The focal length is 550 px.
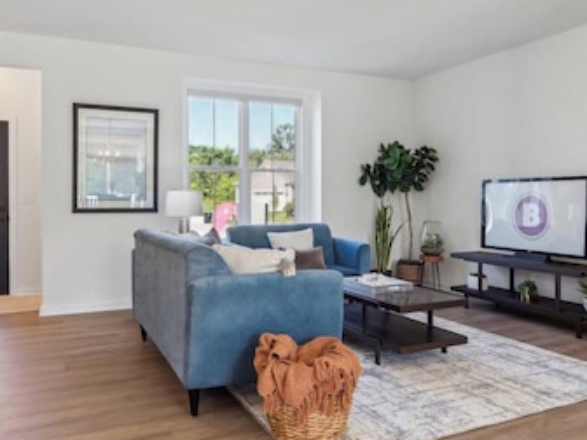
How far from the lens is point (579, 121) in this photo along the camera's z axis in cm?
467

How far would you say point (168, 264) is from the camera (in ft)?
10.3

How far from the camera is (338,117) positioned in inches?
254

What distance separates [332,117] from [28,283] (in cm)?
399

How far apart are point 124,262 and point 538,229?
3.90 meters

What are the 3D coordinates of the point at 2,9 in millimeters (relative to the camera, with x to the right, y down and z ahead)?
(-2274, -1655, 4289)

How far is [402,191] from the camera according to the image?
6494 mm

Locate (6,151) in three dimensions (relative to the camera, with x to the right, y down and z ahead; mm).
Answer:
(-3240, -790, 6263)

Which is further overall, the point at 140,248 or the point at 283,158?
the point at 283,158

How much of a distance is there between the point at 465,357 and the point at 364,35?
9.60 ft

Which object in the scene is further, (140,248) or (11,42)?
(11,42)

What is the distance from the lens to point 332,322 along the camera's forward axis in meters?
3.00

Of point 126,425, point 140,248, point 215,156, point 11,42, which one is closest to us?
point 126,425

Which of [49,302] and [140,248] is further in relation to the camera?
[49,302]

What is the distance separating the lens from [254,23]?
4577mm

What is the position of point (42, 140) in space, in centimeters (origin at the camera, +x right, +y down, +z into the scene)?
(-231, -74, 510)

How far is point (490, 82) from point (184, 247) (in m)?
4.13

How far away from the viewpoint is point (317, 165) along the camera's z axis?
6462 millimetres

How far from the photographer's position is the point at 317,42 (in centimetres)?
515

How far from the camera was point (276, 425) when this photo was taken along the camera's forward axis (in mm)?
2468

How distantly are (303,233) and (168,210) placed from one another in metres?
1.34

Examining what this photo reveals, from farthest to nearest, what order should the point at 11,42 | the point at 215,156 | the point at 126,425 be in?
the point at 215,156, the point at 11,42, the point at 126,425

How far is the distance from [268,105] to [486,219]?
2.75 m
